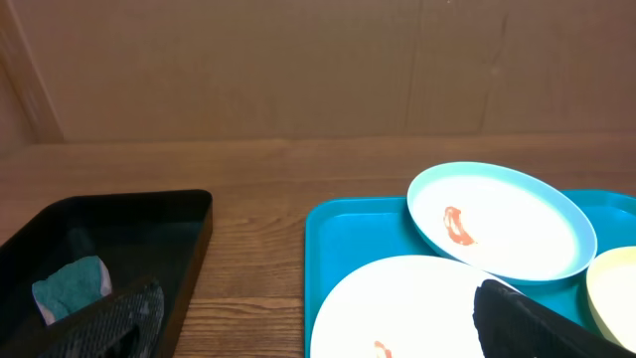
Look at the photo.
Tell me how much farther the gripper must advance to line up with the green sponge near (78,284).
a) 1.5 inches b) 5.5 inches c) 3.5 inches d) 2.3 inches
b) 5.5 inches
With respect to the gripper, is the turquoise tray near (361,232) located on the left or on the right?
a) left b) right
b) right
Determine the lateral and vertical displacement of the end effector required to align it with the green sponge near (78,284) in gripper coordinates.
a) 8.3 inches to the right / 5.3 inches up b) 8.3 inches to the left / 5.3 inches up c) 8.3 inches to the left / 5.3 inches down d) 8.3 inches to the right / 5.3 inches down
c) 8.3 inches to the left / 5.3 inches down
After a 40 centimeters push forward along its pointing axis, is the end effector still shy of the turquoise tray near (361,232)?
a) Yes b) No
b) No
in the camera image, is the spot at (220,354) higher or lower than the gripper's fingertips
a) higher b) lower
b) lower
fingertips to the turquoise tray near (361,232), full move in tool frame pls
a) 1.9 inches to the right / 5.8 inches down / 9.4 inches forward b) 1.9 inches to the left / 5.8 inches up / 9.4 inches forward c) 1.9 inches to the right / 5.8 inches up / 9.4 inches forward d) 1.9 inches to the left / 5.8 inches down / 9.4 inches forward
a) 1.9 inches to the right / 5.8 inches down / 9.4 inches forward
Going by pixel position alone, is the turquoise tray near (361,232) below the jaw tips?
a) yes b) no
b) no
